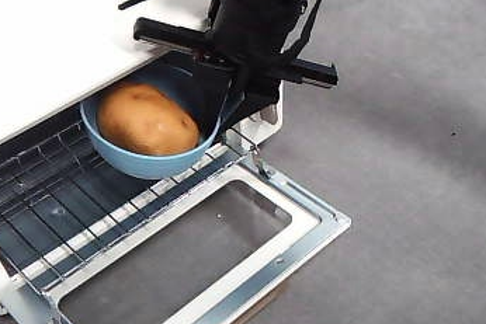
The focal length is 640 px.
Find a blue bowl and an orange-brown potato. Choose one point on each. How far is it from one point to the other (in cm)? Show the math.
Blue bowl: at (174, 82), depth ≈ 59.2 cm
Orange-brown potato: at (141, 119), depth ≈ 55.2 cm
Difference in the image plane ≈ 5.0 cm
Depth difference = 59.2 - 55.2 = 4.0 cm
Distance = √(difference in the image plane² + depth difference²) = √(5.0² + 4.0²) = 6.4 cm
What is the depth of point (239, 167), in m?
0.69
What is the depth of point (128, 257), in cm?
64.5
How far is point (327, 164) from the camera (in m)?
0.72
